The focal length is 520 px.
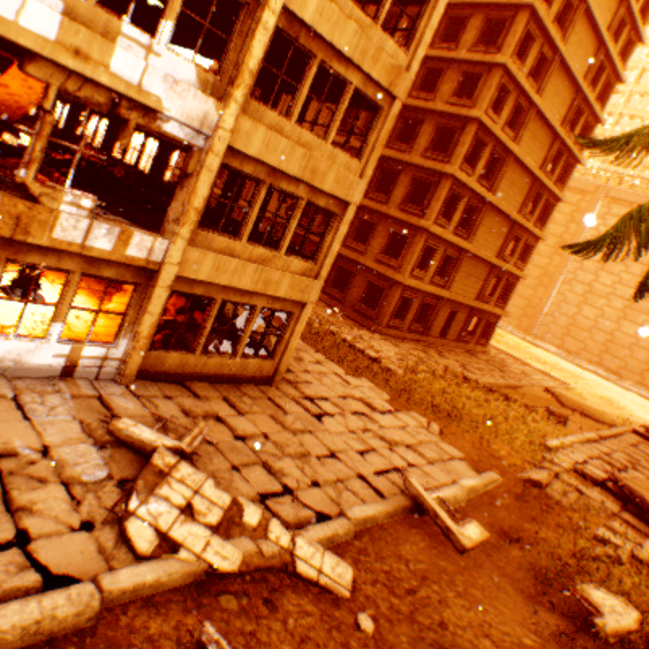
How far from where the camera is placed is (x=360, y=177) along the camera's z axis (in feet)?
45.7

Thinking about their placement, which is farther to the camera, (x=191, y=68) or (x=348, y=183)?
(x=348, y=183)

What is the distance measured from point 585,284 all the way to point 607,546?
52799 mm

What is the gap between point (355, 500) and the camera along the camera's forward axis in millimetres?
11138

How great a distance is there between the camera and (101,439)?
8.90 metres

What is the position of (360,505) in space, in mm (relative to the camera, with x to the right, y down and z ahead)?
(641, 3518, 10804)

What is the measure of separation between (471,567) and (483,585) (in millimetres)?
503

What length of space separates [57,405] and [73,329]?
3.27 metres

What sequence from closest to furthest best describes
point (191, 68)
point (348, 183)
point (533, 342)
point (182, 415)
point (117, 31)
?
1. point (117, 31)
2. point (191, 68)
3. point (182, 415)
4. point (348, 183)
5. point (533, 342)

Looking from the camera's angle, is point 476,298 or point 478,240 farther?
point 476,298

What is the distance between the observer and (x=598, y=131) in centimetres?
6927

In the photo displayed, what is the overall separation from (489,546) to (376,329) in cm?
1702

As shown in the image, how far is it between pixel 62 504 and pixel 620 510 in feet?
51.1

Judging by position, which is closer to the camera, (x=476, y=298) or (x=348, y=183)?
(x=348, y=183)

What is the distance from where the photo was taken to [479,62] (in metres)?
26.7

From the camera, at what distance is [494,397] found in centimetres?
2175

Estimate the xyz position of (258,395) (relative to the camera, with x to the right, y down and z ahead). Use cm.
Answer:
(-183, 183, 1396)

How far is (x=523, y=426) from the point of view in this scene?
1961cm

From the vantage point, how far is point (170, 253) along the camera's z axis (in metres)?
10.5

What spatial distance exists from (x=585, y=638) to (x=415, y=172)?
76.7ft

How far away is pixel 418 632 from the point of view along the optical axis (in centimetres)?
841

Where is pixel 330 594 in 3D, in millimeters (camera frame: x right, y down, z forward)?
(44, 4009, 8310)

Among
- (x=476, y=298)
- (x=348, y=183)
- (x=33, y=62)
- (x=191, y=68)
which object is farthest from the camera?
(x=476, y=298)
